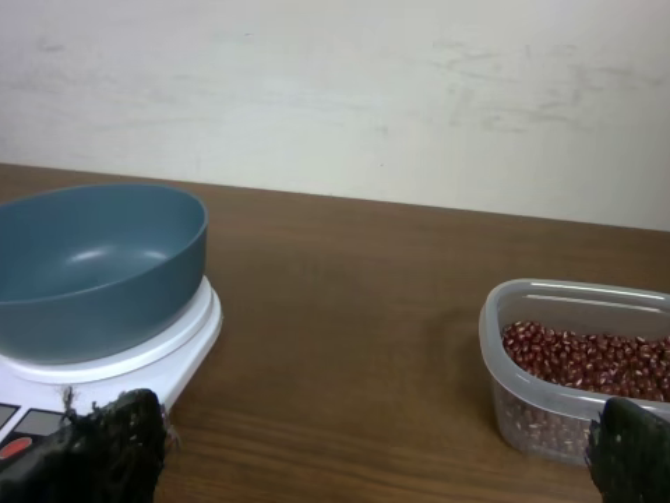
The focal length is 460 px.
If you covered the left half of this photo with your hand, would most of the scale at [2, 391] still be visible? No
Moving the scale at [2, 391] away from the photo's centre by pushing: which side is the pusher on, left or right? Right
